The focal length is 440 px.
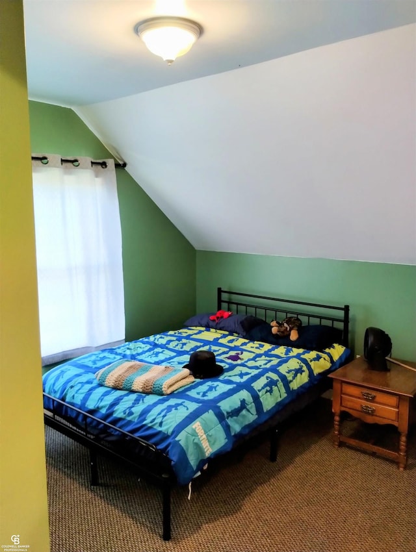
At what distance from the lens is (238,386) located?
118 inches

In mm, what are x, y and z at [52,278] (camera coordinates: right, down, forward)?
(-1374, 20, 3908)

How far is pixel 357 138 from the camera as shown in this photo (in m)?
2.72

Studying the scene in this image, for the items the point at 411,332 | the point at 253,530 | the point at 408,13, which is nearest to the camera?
the point at 408,13

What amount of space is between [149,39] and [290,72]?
2.75 feet

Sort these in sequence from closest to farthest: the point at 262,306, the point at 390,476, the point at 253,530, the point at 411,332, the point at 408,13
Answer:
the point at 408,13 → the point at 253,530 → the point at 390,476 → the point at 411,332 → the point at 262,306

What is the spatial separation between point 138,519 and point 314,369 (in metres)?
1.70

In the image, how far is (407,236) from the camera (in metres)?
3.35

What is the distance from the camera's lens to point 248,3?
73.3 inches

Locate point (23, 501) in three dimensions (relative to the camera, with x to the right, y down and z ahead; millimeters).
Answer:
(-469, 575, 1122)

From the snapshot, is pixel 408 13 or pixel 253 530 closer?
pixel 408 13

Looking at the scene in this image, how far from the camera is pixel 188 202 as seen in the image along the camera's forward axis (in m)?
4.38

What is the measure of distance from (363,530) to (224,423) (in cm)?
96

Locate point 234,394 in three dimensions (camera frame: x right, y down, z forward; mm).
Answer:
(177, 777, 2887)

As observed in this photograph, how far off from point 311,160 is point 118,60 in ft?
4.68

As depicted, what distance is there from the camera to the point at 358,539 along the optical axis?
241 cm

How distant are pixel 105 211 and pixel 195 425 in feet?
7.89

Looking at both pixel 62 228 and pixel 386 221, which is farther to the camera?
pixel 62 228

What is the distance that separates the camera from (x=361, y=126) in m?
2.62

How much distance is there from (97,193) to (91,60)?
1674 mm

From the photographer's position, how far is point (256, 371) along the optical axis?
10.8 ft

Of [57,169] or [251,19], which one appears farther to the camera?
[57,169]

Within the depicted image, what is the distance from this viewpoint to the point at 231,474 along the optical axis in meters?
3.01
